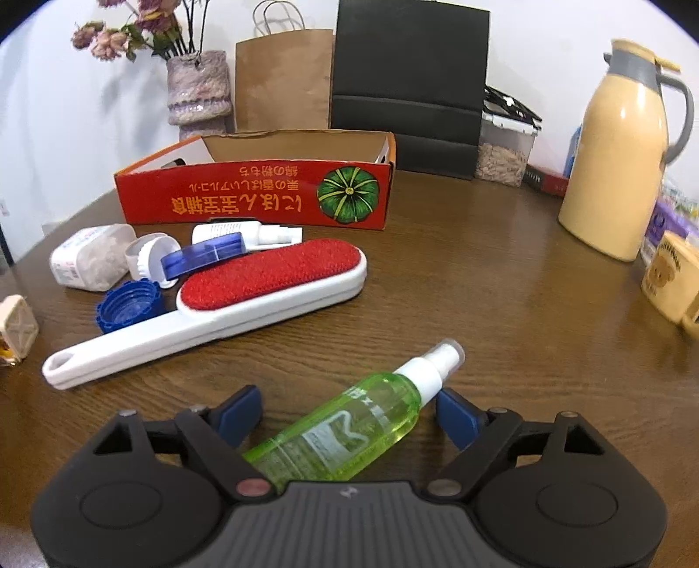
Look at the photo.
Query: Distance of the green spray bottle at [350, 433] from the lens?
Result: Approx. 10.8 centimetres
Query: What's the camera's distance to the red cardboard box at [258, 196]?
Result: Approx. 30.0 centimetres
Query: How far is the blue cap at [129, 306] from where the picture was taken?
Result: Approx. 19.4 centimetres
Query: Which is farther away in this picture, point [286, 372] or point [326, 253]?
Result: Point [326, 253]
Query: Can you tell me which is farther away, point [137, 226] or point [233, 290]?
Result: Point [137, 226]
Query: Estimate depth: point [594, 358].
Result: Approx. 19.1 centimetres
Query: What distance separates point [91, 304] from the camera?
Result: Approx. 21.2 centimetres
